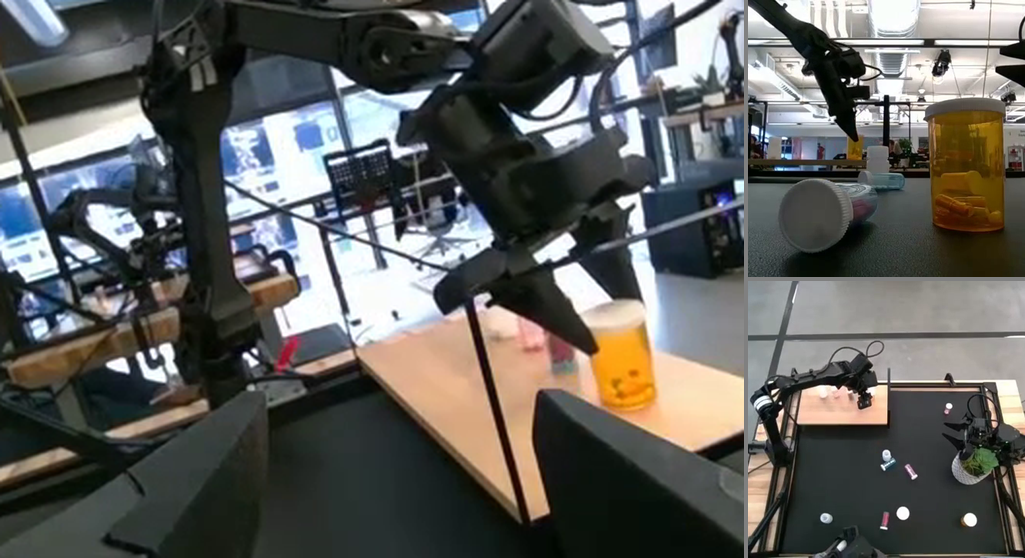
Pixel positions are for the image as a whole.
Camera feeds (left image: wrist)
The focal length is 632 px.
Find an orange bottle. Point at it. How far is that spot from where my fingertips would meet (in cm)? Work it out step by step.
Where the fingertips would meet: pixel (417, 421), depth ≈ 10.9 cm
Orange bottle: pixel (620, 360), depth ≈ 42.7 cm
Forward = object depth − fingertip depth = 42.7 − 10.9 = 31.8 cm
Right of the fingertips ≈ 16.9 cm
Down from the fingertips ≈ 1.3 cm
Total distance = √(forward² + right² + down²) = √(31.8² + 16.9² + 1.3²) = 36.0 cm
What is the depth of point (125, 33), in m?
3.765
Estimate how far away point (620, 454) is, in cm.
7.8
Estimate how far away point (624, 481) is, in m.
0.077
